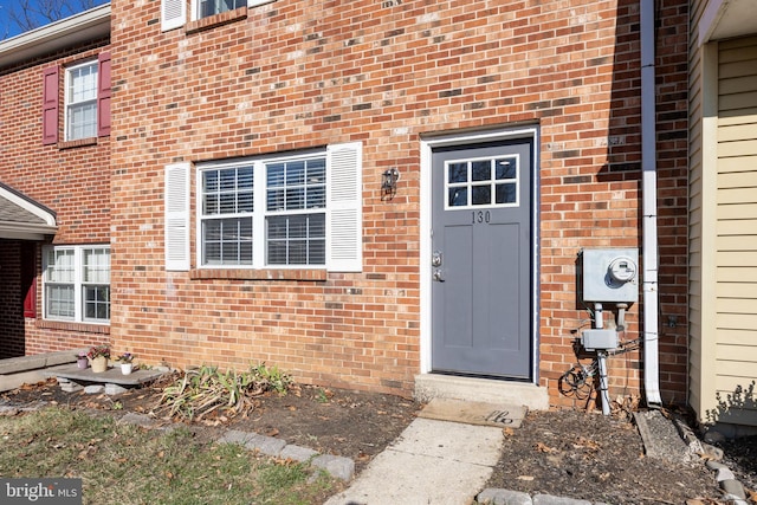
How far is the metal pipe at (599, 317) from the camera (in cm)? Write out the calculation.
Endpoints: (598, 302), (599, 328)
True span ~ 22.0 cm
Span in the image = sqrt((599 - 598)**2 + (328 - 302)**2) = 26 px
Focal length ~ 480 px
Depth = focal length * true span / span in the image = 480 * 22.0 / 26 = 406.2 cm
